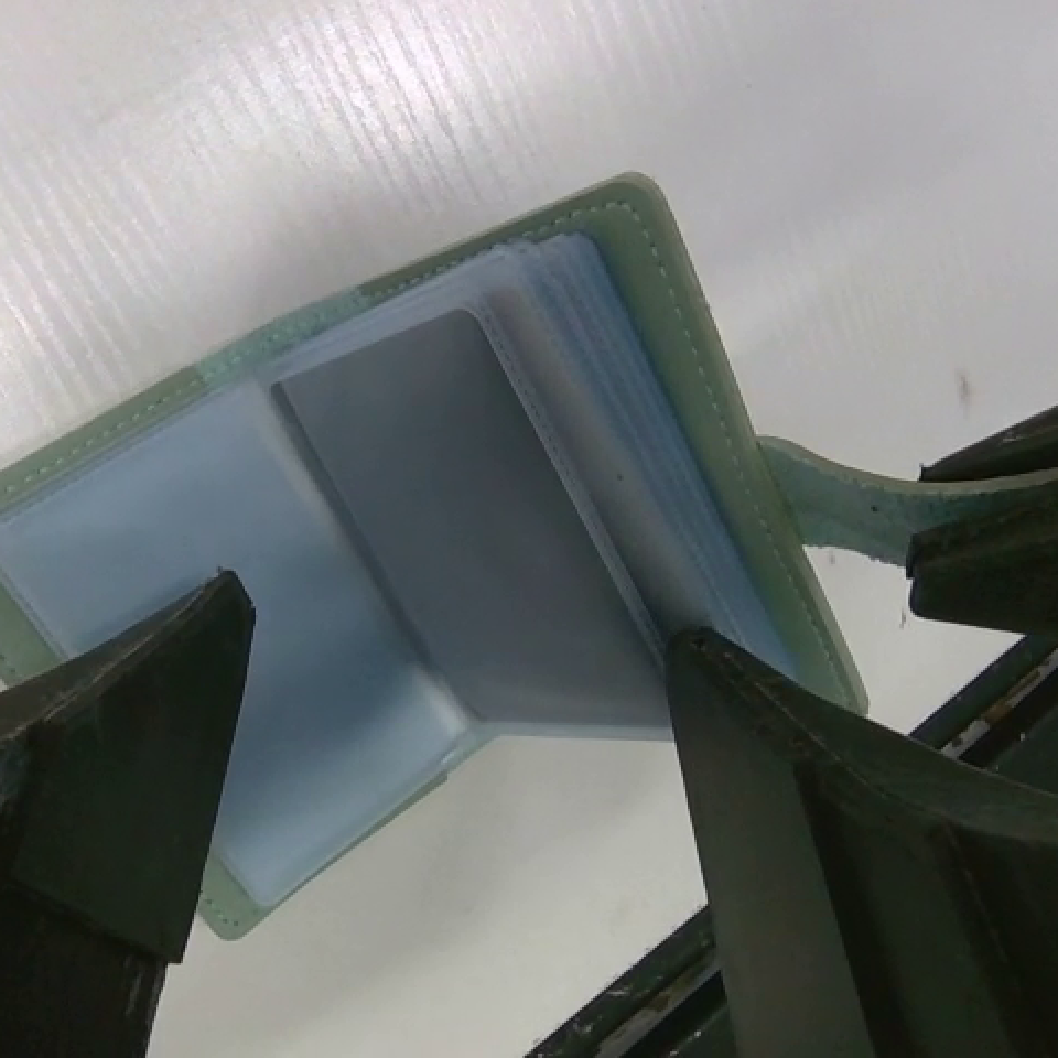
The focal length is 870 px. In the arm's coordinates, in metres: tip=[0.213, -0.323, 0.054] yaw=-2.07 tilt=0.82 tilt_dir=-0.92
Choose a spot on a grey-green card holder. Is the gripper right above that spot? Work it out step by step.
Grey-green card holder: at (704, 375)
Going straight down, the gripper lands at: (391, 607)
Offset right in the image ≈ 0.025 m
Offset up in the image ≈ 0.044 m
Image right, in the arm's axes = (cos(yaw), sin(yaw)) = (cos(-2.07), sin(-2.07)) = (-0.479, -0.878)
Image up, in the arm's axes = (-sin(yaw), cos(yaw)) = (0.878, -0.479)
Move = offset right × image right + offset up × image up = 0.025 × (-0.479, -0.878) + 0.044 × (0.878, -0.479) = (0.027, -0.043) m
New position = tip + move = (0.213, -0.323) + (0.027, -0.043) = (0.240, -0.366) m
Length of the move = √(0.027² + (-0.043)²) = 0.051 m
Lined up (within 0.02 m)? 0.051 ≥ 0.02, so no
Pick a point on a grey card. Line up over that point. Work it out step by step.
Grey card: at (463, 532)
Going straight down, the gripper lands at: (391, 607)
Offset right in the image ≈ 0.006 m
Offset up in the image ≈ 0.019 m
Image right, in the arm's axes = (cos(yaw), sin(yaw)) = (cos(-2.07), sin(-2.07)) = (-0.479, -0.878)
Image up, in the arm's axes = (-sin(yaw), cos(yaw)) = (0.878, -0.479)
Move = offset right × image right + offset up × image up = 0.006 × (-0.479, -0.878) + 0.019 × (0.878, -0.479) = (0.014, -0.014) m
New position = tip + move = (0.213, -0.323) + (0.014, -0.014) = (0.227, -0.337) m
Length of the move = √(0.014² + (-0.014)²) = 0.01980 m
Lined up before the move (within 0.02 m)? 0.01980 < 0.02, so yes
